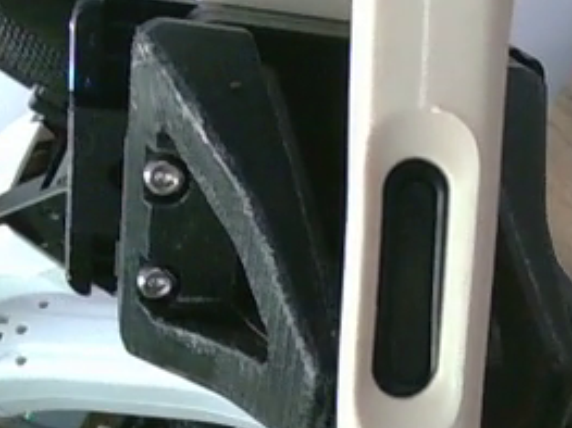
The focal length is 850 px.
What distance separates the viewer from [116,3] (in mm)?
172

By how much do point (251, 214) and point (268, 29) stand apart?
0.158 feet

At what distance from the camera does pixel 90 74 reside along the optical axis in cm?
17.5

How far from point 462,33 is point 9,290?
342 millimetres

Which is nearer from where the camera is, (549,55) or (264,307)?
(264,307)

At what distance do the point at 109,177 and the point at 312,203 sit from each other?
75mm

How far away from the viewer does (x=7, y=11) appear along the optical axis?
23.4 centimetres

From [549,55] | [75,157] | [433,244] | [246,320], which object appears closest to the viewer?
[433,244]

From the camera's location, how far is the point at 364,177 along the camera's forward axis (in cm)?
6.7

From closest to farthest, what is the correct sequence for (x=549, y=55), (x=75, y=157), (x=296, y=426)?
1. (x=296, y=426)
2. (x=75, y=157)
3. (x=549, y=55)

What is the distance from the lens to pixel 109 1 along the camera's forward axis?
0.172 m

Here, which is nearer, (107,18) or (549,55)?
(107,18)

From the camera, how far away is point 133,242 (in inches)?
6.34

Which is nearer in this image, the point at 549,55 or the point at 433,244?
the point at 433,244

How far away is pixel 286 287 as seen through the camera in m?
0.112

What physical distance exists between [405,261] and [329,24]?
0.343ft

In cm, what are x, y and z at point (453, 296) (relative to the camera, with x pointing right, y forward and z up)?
(1.4, 6.8, -0.7)

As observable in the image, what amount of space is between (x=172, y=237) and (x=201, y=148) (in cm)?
3.0

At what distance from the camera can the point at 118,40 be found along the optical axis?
6.85 inches

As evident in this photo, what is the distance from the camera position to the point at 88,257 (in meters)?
0.191

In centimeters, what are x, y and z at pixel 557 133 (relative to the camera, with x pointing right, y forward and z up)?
(20.0, 61.1, 5.9)

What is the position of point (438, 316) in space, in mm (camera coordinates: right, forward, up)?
(13, 68, -8)
